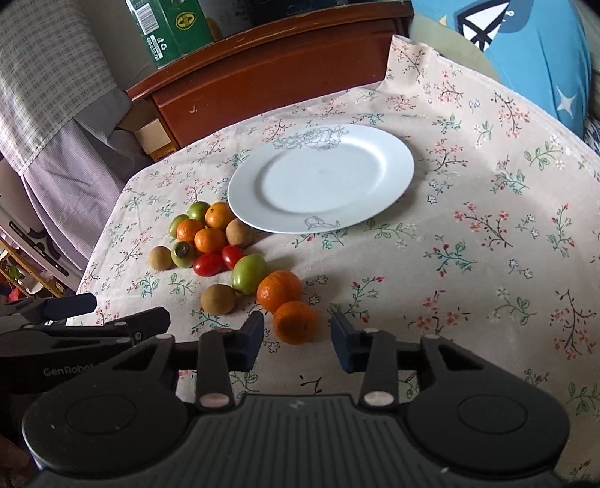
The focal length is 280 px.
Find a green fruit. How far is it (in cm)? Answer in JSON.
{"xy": [251, 270], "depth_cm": 22.2}
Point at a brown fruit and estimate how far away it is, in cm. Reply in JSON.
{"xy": [240, 236], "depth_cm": 26.0}
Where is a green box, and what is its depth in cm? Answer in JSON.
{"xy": [173, 27], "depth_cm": 29.7}
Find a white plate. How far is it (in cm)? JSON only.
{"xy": [321, 178], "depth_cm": 29.6}
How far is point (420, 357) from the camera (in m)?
0.079
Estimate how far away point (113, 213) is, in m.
0.426
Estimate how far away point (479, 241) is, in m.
0.195
